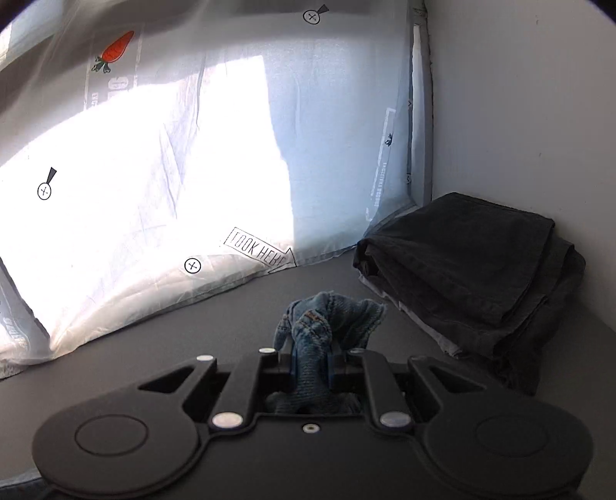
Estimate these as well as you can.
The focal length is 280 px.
<question>Please tell me the depth of the point at (468, 386) as seen from the camera.</question>
<answer>67 mm</answer>
<question>Depth reading at the white wall near (519, 96)?</question>
<answer>301 mm</answer>
<question>Work out how far the white printed curtain near (153, 173) is from the camera's viewpoint.</question>
<answer>348 mm</answer>
